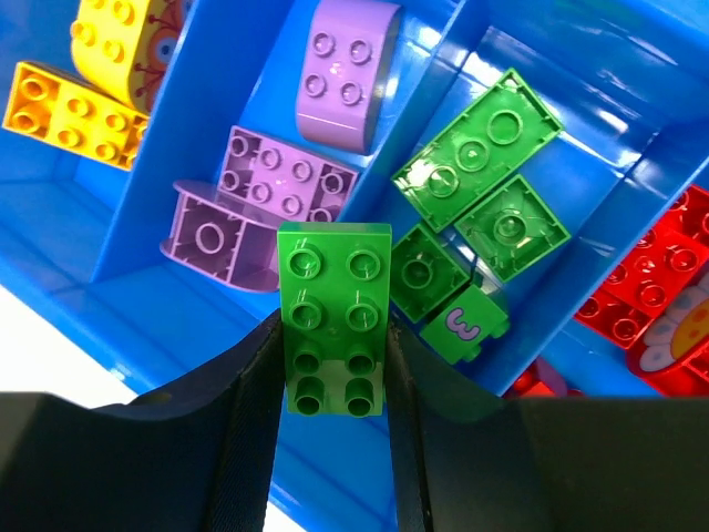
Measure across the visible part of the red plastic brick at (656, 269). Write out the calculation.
Actual size ≈ 3.1 cm
Opposite edges: (627, 304), (685, 236)
Apparent size = √((685 - 627)² + (304 - 236)²) = 89 px
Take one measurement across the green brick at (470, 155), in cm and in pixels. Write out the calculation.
Actual size ≈ 6.2 cm
Opposite edges: (413, 205), (538, 98)
Apparent size = √((538 - 413)² + (205 - 98)²) = 165 px
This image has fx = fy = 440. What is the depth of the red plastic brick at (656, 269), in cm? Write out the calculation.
Depth = focal length × actual size / apparent size = 440 × 3.1 / 89 = 15.3 cm
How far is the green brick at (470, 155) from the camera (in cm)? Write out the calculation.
Depth = focal length × actual size / apparent size = 440 × 6.2 / 165 = 16.5 cm
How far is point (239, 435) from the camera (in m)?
0.084
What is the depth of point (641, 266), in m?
0.160
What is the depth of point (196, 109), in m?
0.184
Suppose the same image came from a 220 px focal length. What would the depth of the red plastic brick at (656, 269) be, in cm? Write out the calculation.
Depth = focal length × actual size / apparent size = 220 × 3.1 / 89 = 7.7 cm
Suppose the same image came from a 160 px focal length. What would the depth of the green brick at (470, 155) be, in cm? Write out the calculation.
Depth = focal length × actual size / apparent size = 160 × 6.2 / 165 = 6.0 cm
